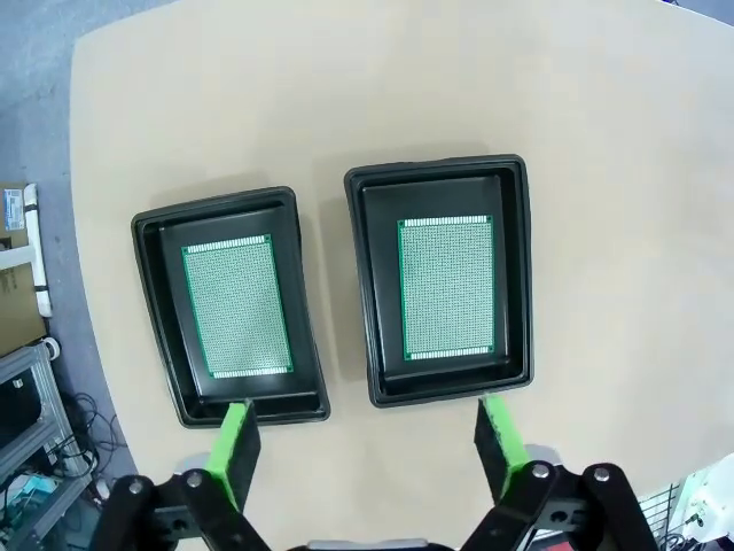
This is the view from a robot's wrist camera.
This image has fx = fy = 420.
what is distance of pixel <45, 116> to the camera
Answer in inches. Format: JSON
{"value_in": 42.6}
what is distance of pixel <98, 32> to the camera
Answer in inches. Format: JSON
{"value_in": 11.3}
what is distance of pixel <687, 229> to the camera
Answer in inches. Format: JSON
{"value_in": 13.3}
